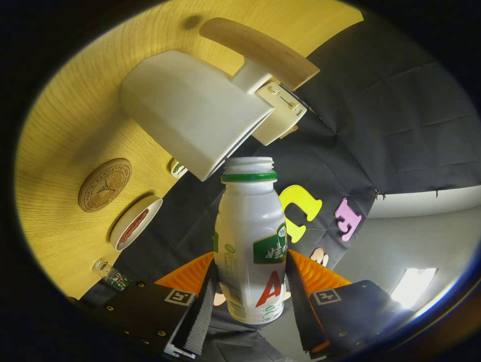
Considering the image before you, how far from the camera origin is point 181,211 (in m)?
0.718

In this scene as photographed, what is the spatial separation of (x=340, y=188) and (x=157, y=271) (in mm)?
1349

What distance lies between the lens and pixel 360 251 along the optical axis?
1.408 metres

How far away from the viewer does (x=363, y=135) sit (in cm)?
91.8

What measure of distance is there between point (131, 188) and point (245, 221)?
0.237 metres

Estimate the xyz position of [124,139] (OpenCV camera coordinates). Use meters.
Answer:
(-0.120, -0.049, 0.133)

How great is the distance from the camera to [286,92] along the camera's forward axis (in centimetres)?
43.8

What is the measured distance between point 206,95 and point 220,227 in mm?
93

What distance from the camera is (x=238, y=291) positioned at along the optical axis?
9.8 centimetres

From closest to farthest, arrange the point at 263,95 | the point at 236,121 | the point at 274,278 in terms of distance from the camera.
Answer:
the point at 236,121 < the point at 274,278 < the point at 263,95

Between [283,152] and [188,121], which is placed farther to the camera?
[283,152]

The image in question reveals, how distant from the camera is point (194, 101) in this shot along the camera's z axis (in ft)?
0.240

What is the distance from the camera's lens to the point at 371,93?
0.613m

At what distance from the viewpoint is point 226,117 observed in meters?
0.075

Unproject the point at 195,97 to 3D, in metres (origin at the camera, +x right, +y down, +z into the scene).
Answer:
(-0.025, -0.050, 0.073)

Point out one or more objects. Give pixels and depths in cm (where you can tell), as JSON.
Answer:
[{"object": "low white cup", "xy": [134, 222]}, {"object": "round wooden coaster", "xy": [105, 185]}, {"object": "knob panel", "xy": [281, 111], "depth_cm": 42.9}, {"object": "white juice bottle", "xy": [249, 237], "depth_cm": 9.7}, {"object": "large white appliance", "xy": [192, 108], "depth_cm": 7.4}, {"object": "small clear bottle", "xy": [109, 275]}]

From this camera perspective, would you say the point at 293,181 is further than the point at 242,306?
Yes

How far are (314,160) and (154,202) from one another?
0.999 metres
